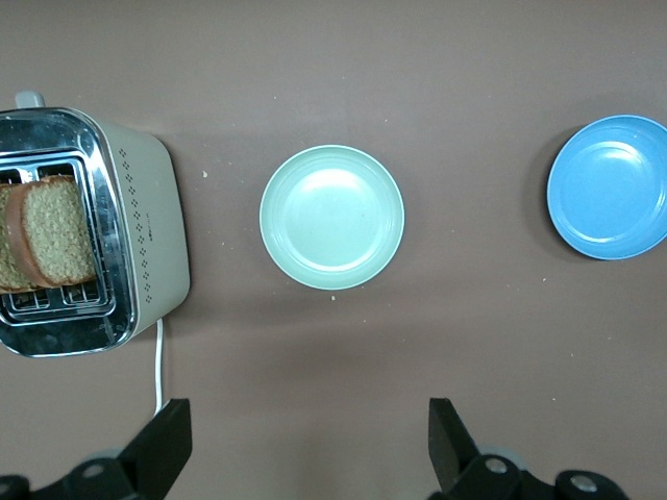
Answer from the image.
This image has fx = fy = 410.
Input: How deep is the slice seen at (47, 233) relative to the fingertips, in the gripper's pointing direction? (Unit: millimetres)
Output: 216 millimetres
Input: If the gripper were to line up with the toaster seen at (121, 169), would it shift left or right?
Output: left
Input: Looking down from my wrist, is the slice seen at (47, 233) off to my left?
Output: yes
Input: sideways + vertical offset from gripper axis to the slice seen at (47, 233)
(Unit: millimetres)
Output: left 261 millimetres / up 63 millimetres
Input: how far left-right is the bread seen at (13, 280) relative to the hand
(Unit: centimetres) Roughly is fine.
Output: left 31 centimetres
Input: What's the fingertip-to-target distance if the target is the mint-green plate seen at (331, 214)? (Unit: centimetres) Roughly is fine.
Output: 42 centimetres
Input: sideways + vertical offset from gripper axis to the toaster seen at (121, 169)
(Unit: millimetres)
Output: left 211 millimetres / up 128 millimetres
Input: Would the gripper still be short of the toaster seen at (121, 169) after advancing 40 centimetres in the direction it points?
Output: no
